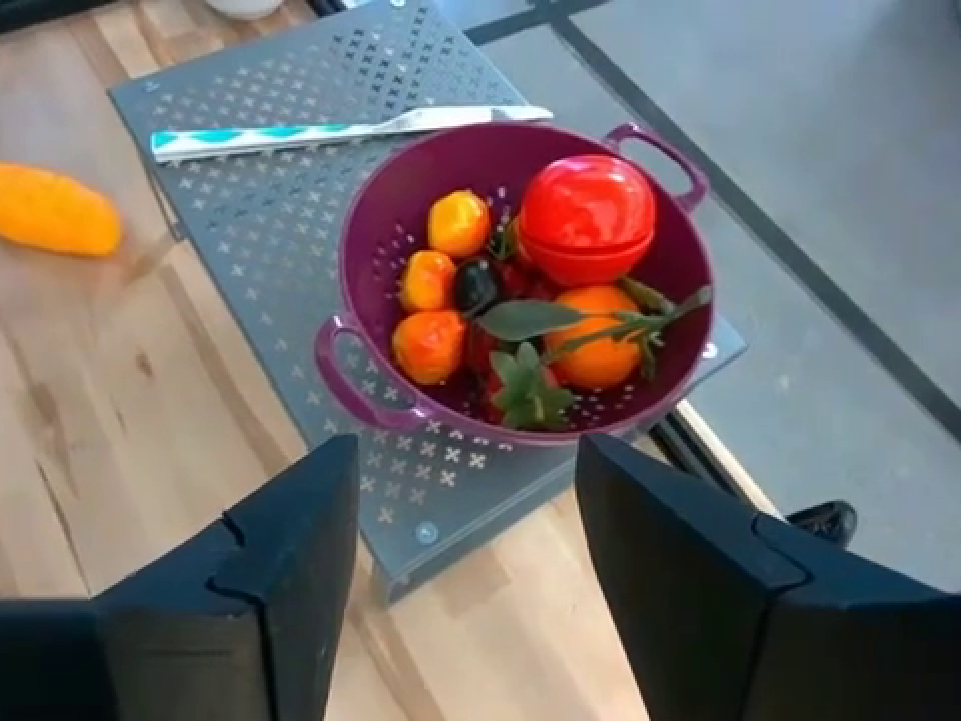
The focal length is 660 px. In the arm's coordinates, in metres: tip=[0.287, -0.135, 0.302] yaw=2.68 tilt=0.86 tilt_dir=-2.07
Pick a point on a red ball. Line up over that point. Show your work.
Red ball: pixel (591, 211)
Where the gripper would land: (416, 644)
Gap right in the image ~ 0.059 m
Gap up in the image ~ 0.134 m
Image right, in the arm's axes = (cos(yaw), sin(yaw)) = (cos(2.68), sin(2.68)) = (-0.895, 0.445)
Image up, in the arm's axes = (-sin(yaw), cos(yaw)) = (-0.445, -0.895)
Move = gap right * image right + gap up * image up = 0.059 * (-0.895, 0.445) + 0.134 * (-0.445, -0.895) = (-0.112, -0.094) m
Goal = tip + move = (0.287, -0.135) + (-0.112, -0.094) = (0.175, -0.229) m
Length of the move = sqrt((-0.112)**2 + (-0.094)**2) = 0.146 m
Already lined up (within 0.02 m)? 0.146 >= 0.02, so no
